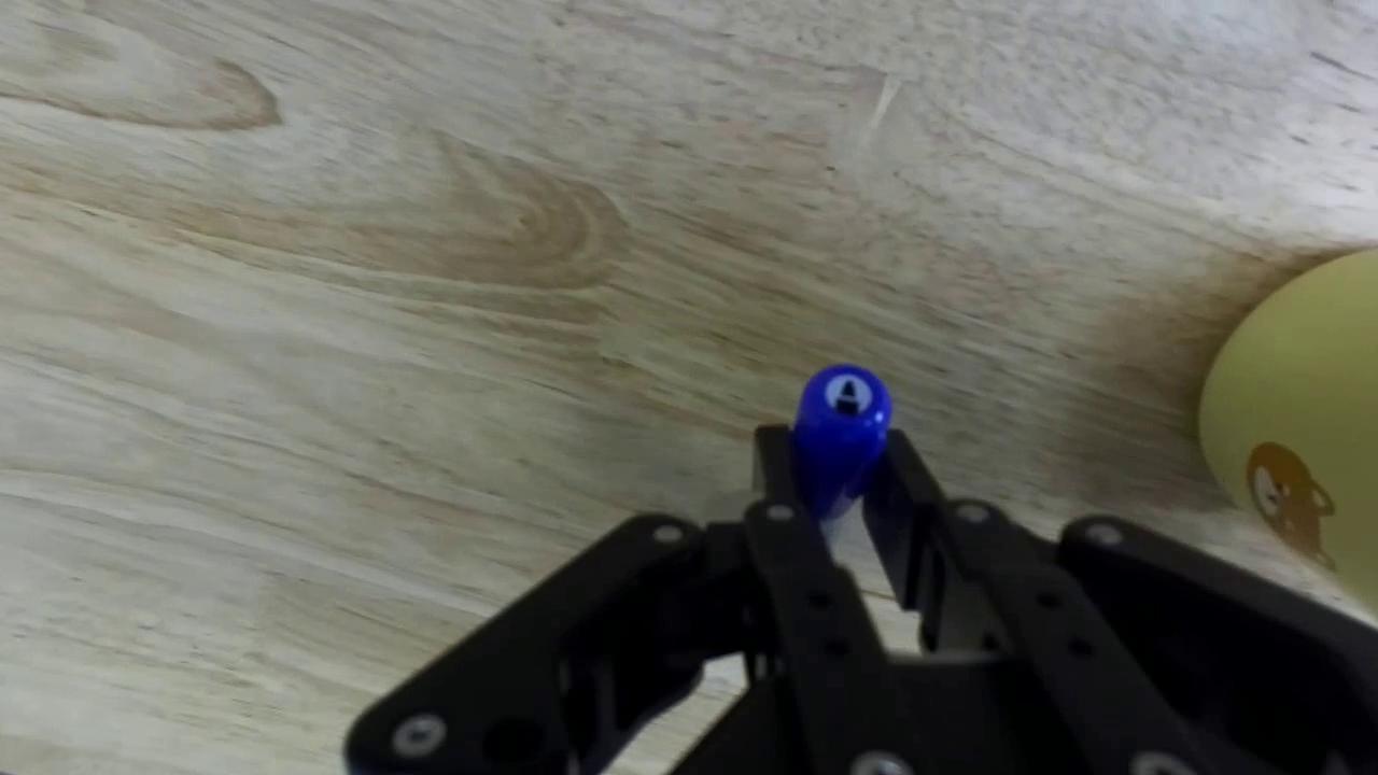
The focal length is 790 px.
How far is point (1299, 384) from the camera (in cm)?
19.3
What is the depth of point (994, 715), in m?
0.09
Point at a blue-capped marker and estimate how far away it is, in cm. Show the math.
Position in the image: (840, 428)
Edges: (792, 431), (880, 455)
Size in pixels = sqrt((880 - 792)**2 + (455 - 431)**2) = 91 px
Physical size ~ 1.8 cm
Distance from the camera = focal length * physical size / size in pixels = 790 * 1.8 / 91 = 15.6 cm
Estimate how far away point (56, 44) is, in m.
0.20
